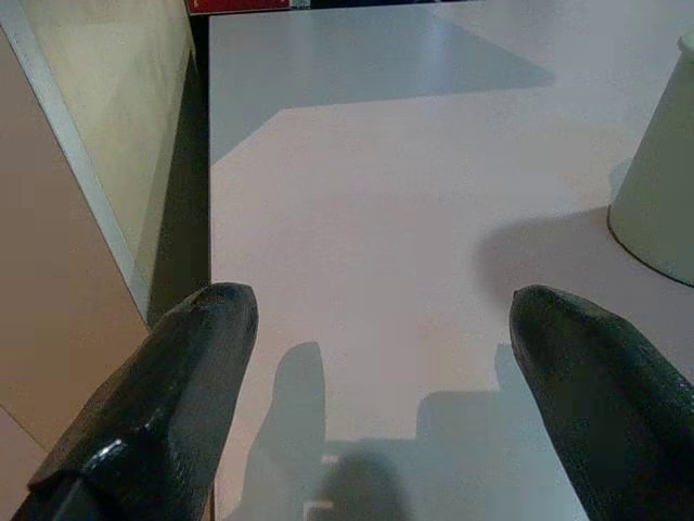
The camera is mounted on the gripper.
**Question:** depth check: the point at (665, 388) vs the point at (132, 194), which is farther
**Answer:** point at (132, 194)

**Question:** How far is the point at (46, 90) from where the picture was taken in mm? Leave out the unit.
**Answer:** 160

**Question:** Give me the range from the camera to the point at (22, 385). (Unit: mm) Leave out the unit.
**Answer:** 239

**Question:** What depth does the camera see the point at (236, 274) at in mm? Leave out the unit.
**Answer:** 205

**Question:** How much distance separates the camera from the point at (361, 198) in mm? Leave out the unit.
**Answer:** 250

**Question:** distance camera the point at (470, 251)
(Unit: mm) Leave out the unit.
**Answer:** 213

